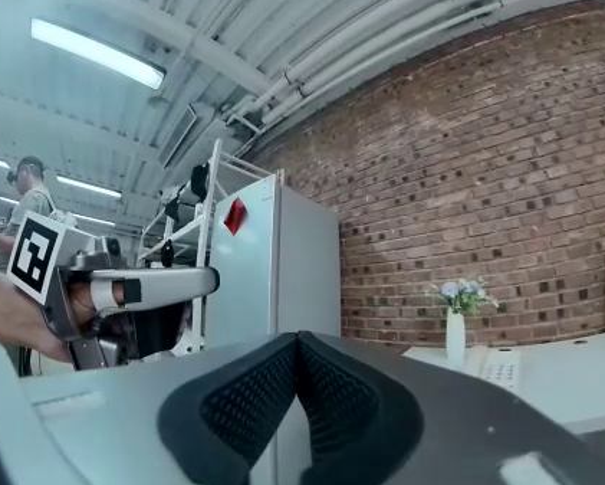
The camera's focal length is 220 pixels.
Which of the point at <315, 281> and the point at <245, 144> is at the front, depth-wise? Return JSON.
Answer: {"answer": "point at <315, 281>"}
Can you tell how far the point at <483, 252> is from the camera, in inches? Return JSON.
Answer: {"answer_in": 32.1}
Range to the point at <220, 157>, in inches? Return JSON.
Answer: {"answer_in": 55.9}
